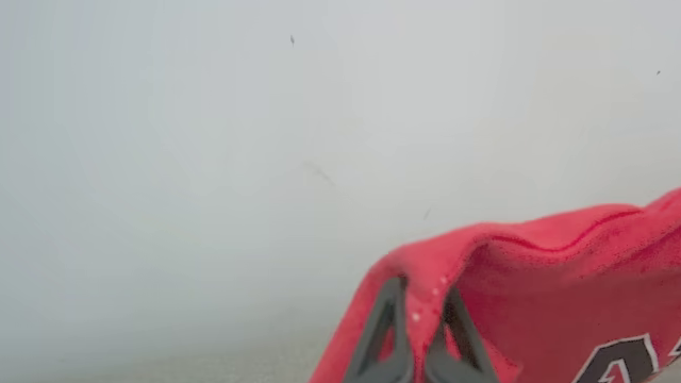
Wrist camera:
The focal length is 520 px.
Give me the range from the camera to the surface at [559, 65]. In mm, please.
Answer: The z-distance from the camera to the surface at [559, 65] is 712 mm.
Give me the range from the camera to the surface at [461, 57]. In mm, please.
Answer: The z-distance from the camera to the surface at [461, 57] is 668 mm.
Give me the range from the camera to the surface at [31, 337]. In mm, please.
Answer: The z-distance from the camera to the surface at [31, 337] is 678 mm.
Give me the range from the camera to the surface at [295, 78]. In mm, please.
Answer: The z-distance from the camera to the surface at [295, 78] is 625 mm.
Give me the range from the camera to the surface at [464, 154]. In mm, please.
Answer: The z-distance from the camera to the surface at [464, 154] is 728 mm.
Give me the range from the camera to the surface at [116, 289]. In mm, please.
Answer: The z-distance from the camera to the surface at [116, 289] is 679 mm.
